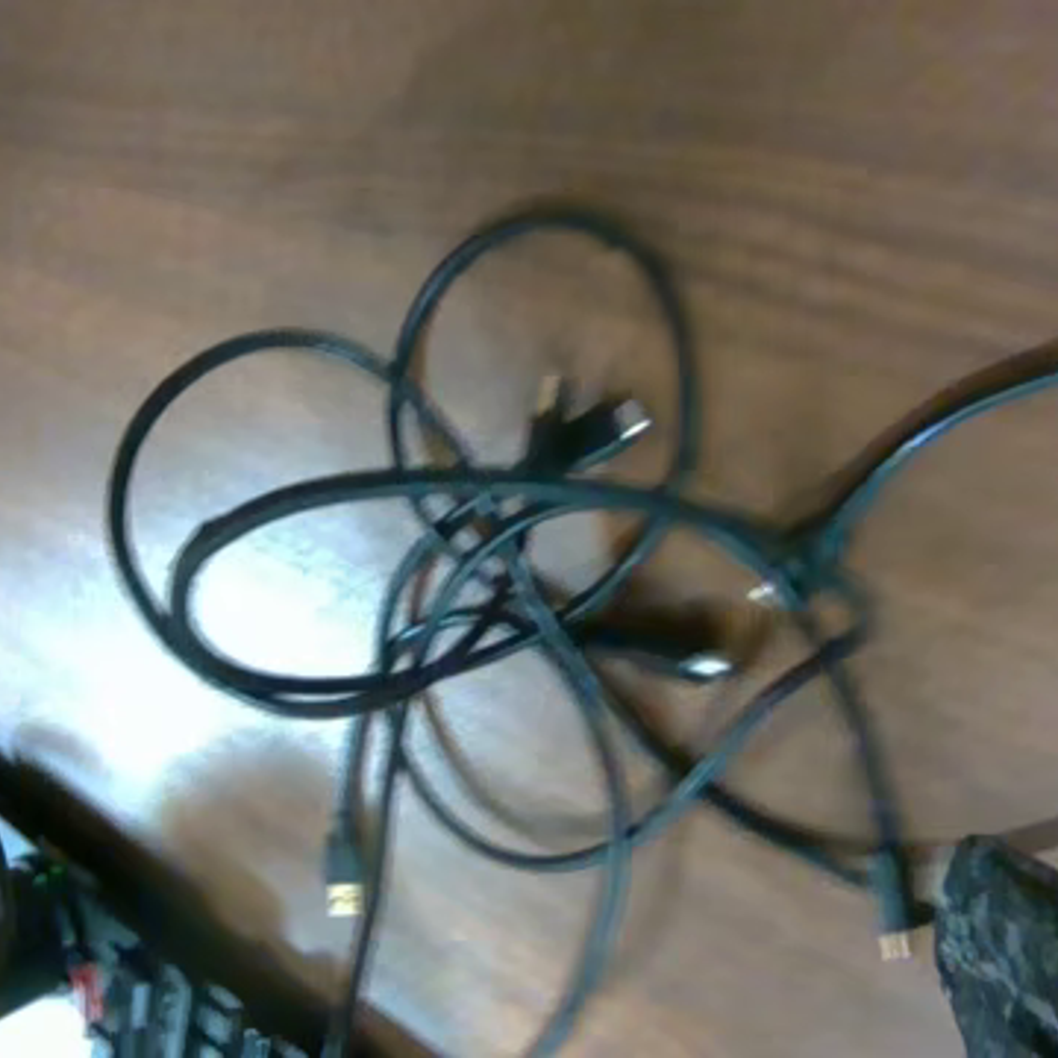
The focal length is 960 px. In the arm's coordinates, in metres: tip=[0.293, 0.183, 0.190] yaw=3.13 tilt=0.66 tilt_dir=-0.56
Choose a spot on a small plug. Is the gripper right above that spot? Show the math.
Small plug: at (345, 871)
Where the gripper would land: (891, 590)
Offset right in the picture ≈ -0.204 m
Offset up in the picture ≈ -0.137 m
Picture right, in the arm's axes = (cos(yaw), sin(yaw)) = (cos(3.13), sin(3.13)) = (-1.000, 0.012)
Picture up, in the arm's axes = (-sin(yaw), cos(yaw)) = (-0.012, -1.000)
Move = offset right × picture right + offset up × picture up = -0.204 × (-1.000, 0.012) + (-0.137) × (-0.012, -1.000) = (0.206, 0.135) m
Target = tip + move = (0.293, 0.183) + (0.206, 0.135) = (0.499, 0.318) m
Distance to move = √(0.206² + 0.135²) = 0.246 m
Lined up (within 0.02 m)? 0.246 ≥ 0.02, so no
